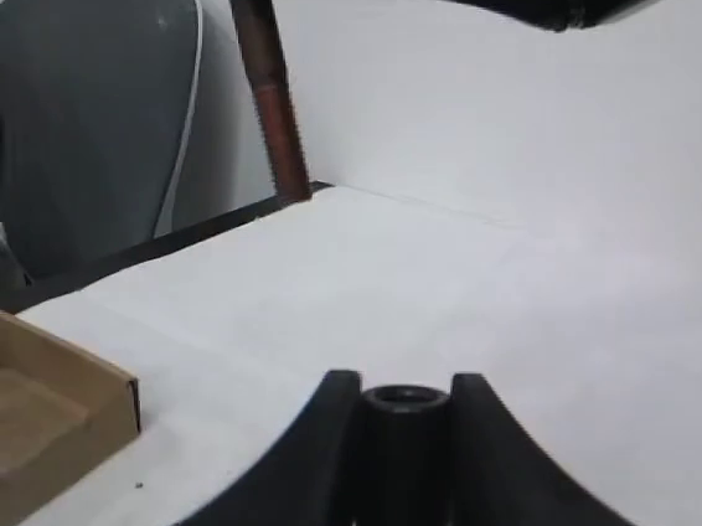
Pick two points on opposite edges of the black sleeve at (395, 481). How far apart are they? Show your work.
True size ≈ 1.6 cm
Edge pixels: (356, 481), (449, 481)
Apparent size = 449 - 356 = 93 px
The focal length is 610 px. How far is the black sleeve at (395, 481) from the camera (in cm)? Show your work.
Depth = focal length × true size / apparent size = 610 × 1.6 / 93 = 10.5 cm
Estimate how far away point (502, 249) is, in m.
0.668
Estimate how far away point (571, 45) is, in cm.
61.1
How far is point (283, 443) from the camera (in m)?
0.088
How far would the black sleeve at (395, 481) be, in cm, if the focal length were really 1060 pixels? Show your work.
Depth = focal length × true size / apparent size = 1060 × 1.6 / 93 = 18.2 cm
